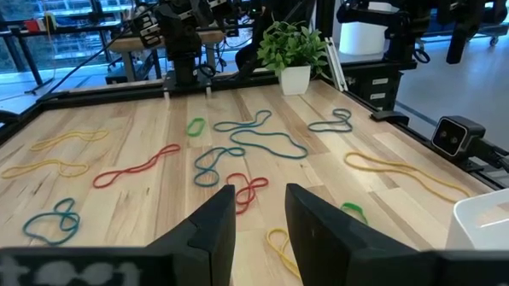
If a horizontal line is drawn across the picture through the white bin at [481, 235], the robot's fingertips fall above it.
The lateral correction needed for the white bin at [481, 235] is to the right.
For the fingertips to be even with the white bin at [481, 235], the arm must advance 8 cm.
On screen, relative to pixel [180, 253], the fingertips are higher.
